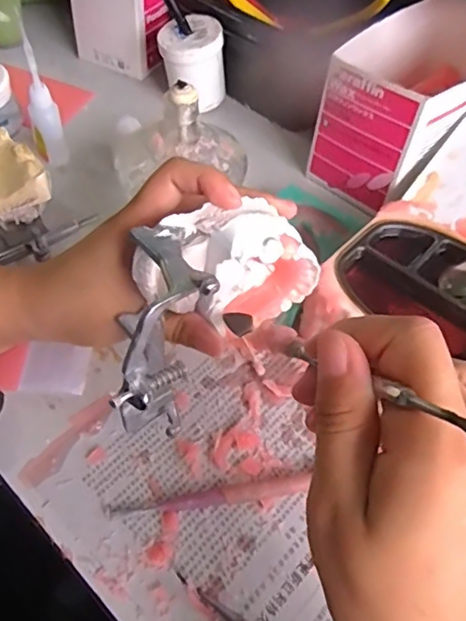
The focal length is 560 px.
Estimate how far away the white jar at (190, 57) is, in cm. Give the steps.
Edge pixels: (199, 14), (200, 112)
Actual span ≈ 8.8 cm
Span in the image = √((200 − 199)² + (112 − 14)²) = 98 px
Distance from the camera = focal length × actual span ÷ span in the image = 560 × 8.8 ÷ 98 = 50.3 cm
